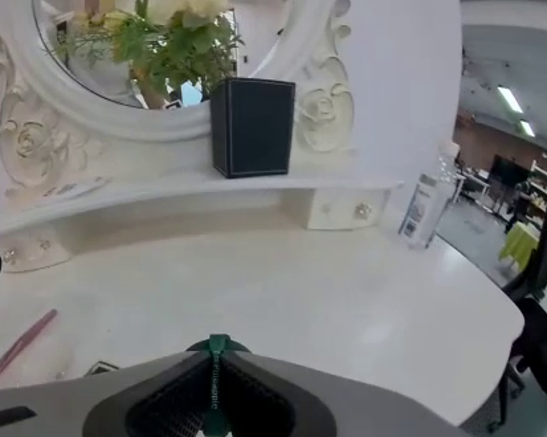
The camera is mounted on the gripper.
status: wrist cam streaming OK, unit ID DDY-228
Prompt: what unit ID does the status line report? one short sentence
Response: The unit ID is DDY-228.

Prompt: For this image, determine the depth of point (247,178). Give it in mm.
Response: 260mm

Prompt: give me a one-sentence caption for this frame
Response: A robot gripper faces a white vanity table with an ornate mirror, with an office-like room in the background.

Prompt: Check whether point (298,105) lies at a greater depth than the spot at (216,399). True or false?
Response: true

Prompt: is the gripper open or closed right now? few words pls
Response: Looks closed

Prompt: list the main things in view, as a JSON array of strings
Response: ["white vanity table", "round mirror", "flowers with green leaves", "black box", "clear bottle", "pinkish pen-like object", "gripper", "black office chair", "ceiling lights"]

Prompt: What is the distance between the camera and point (105,98) in mm?
Response: 221mm

Prompt: Is point (190,160) or is point (152,306) the farther one from the camera?
Response: point (190,160)

